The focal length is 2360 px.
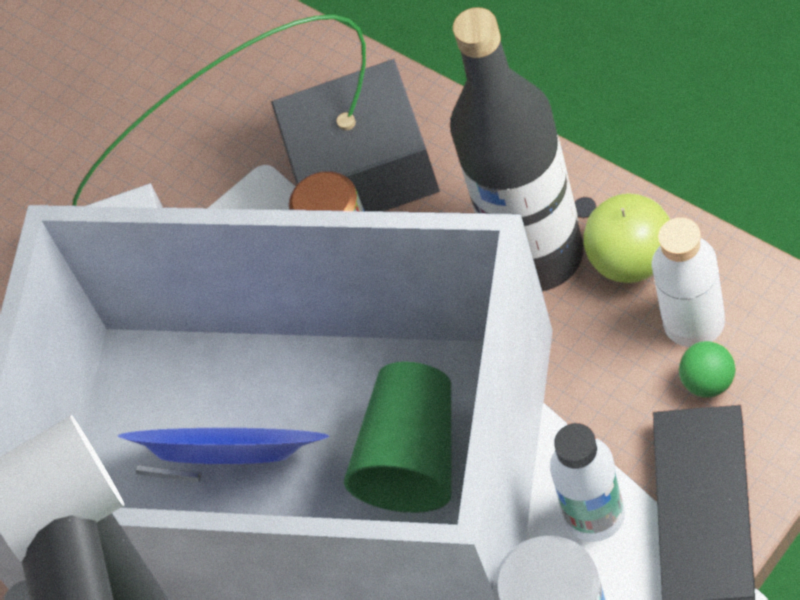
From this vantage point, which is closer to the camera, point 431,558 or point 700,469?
point 431,558

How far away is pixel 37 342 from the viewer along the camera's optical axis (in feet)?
5.843

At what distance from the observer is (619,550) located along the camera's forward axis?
68.43 inches

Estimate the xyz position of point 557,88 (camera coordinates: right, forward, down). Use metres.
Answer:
(0.203, 3.030, -0.272)

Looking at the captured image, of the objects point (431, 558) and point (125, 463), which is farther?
point (125, 463)

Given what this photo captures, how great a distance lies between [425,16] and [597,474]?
154.8 cm

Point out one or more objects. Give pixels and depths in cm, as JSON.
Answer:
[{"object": "bottle", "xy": [586, 484], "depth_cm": 167.1}, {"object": "coin", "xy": [584, 206], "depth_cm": 189.4}]

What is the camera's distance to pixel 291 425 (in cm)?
184.2

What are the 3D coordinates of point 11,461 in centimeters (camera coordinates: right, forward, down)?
(-20.9, 126.8, 8.7)

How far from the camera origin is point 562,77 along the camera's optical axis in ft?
9.964

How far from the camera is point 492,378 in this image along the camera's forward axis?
1636mm

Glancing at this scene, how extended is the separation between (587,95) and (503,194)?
4.248ft

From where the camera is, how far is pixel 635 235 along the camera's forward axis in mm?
1802

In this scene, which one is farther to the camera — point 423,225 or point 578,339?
point 578,339

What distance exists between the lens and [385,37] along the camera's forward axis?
123.05 inches

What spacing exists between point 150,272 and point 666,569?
46.0cm

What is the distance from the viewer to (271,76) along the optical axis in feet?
6.644

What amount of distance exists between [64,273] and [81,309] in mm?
47
